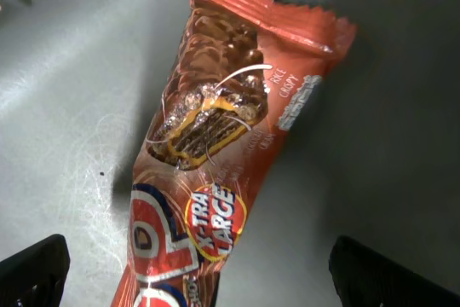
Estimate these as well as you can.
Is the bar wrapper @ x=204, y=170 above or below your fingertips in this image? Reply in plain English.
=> In the image, the bar wrapper @ x=204, y=170 is above the fingertips.
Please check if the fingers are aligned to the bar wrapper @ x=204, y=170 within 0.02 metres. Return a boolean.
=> False
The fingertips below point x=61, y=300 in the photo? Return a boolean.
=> False.
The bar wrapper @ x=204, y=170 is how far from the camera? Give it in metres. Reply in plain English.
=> Its depth is about 0.085 metres.
